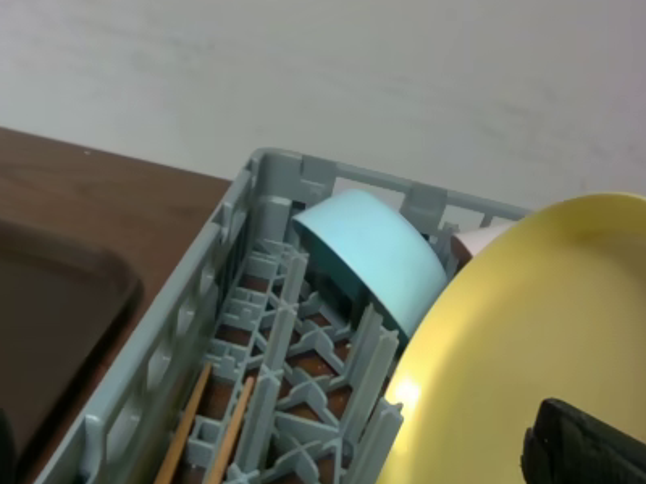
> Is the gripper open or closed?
It looks open
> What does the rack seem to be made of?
The rack seems to be made of grey plastic.
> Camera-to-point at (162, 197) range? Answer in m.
0.528 m
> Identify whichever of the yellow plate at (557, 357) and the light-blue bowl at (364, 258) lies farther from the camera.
The light-blue bowl
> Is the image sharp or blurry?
Slightly soft, but clear enough
